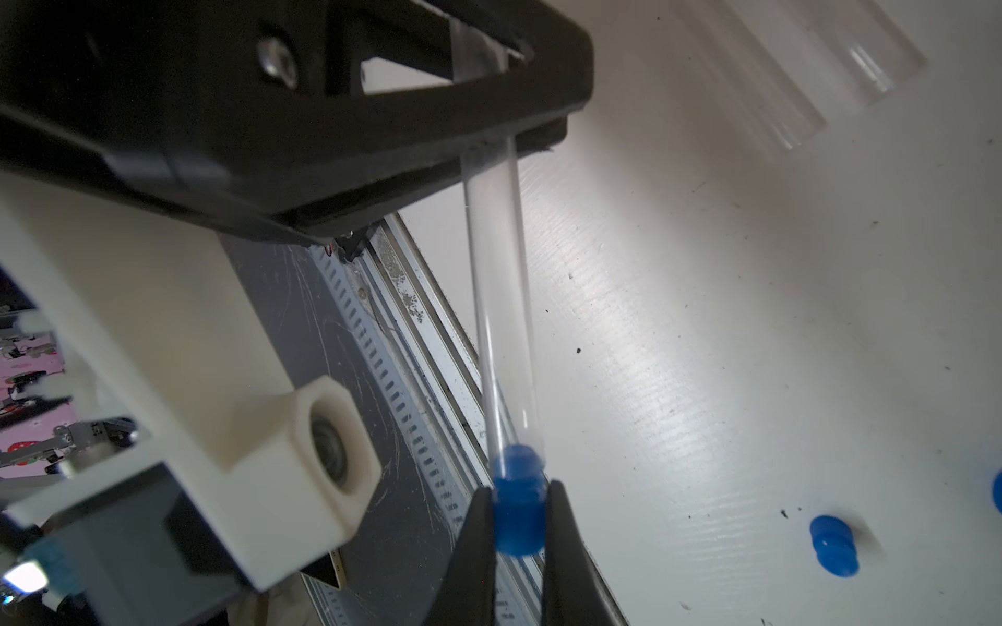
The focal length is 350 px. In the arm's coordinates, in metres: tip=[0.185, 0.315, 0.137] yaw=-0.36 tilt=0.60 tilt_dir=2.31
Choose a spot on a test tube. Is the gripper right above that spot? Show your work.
Test tube: pixel (526, 503)
Spot straight below the gripper: (628, 358)
Error right in the picture: about 0.009 m, after correcting for the viewing angle (in raw pixels, the point is left of the landing spot)
Error up in the picture: about 0.009 m, after correcting for the viewing angle (in raw pixels, the point is below the landing spot)
Picture right, in the arm's axes = (cos(yaw), sin(yaw)) = (cos(-0.36), sin(-0.36)) = (0.936, -0.352)
Picture up, in the arm's axes = (-sin(yaw), cos(yaw)) = (0.352, 0.936)
Move = error right * picture right + error up * picture up = 0.009 * (0.936, -0.352) + 0.009 * (0.352, 0.936) = (0.012, 0.005) m
New position = tip + move = (0.185, 0.315) + (0.012, 0.005) = (0.197, 0.320) m
Distance to move = sqrt(0.012^2 + 0.005^2) = 0.013 m
Lined up (within 0.02 m)? 0.013 < 0.02, so yes
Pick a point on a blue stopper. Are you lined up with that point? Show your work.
Blue stopper: pixel (830, 531)
Spot straight below the gripper: (628, 358)
Error right in the picture: about 0.096 m
Error up in the picture: about -0.057 m
Picture right, in the arm's axes = (cos(yaw), sin(yaw)) = (cos(-0.36), sin(-0.36)) = (0.936, -0.352)
Picture up, in the arm's axes = (-sin(yaw), cos(yaw)) = (0.352, 0.936)
Move = error right * picture right + error up * picture up = 0.096 * (0.936, -0.352) + (-0.057) * (0.352, 0.936) = (0.070, -0.087) m
New position = tip + move = (0.185, 0.315) + (0.070, -0.087) = (0.255, 0.228) m
Distance to move = sqrt(0.070^2 + (-0.087)^2) = 0.112 m
Lined up (within 0.02 m)? 0.112 >= 0.02, so no
